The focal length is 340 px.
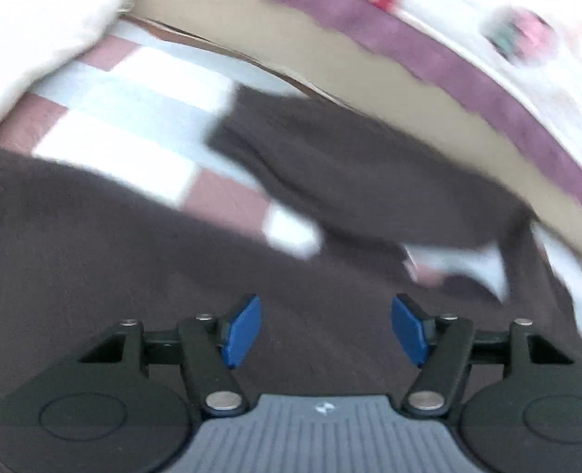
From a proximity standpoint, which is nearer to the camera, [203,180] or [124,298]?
[124,298]

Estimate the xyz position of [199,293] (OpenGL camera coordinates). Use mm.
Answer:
(-67, -41, -243)

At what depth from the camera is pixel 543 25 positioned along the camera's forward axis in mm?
232

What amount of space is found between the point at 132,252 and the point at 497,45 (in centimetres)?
39.2

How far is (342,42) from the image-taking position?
12.61 inches

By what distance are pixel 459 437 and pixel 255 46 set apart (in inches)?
15.56

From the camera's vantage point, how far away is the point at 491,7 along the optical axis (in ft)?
0.79

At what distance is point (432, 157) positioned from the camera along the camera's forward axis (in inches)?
16.02

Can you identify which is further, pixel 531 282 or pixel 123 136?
pixel 531 282

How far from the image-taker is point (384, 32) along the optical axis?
0.982 ft

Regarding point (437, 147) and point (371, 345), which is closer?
point (371, 345)

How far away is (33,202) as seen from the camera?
220 mm

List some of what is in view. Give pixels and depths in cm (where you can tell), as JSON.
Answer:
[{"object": "white cloth", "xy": [18, 27]}, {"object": "dark brown garment", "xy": [111, 248], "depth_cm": 23.2}]

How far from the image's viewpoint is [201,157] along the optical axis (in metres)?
0.31

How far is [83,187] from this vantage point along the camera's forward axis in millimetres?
245

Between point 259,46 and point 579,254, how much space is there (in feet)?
2.04

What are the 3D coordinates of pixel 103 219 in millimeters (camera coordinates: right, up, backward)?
(-146, 12, -241)

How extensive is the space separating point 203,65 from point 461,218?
1.195 feet
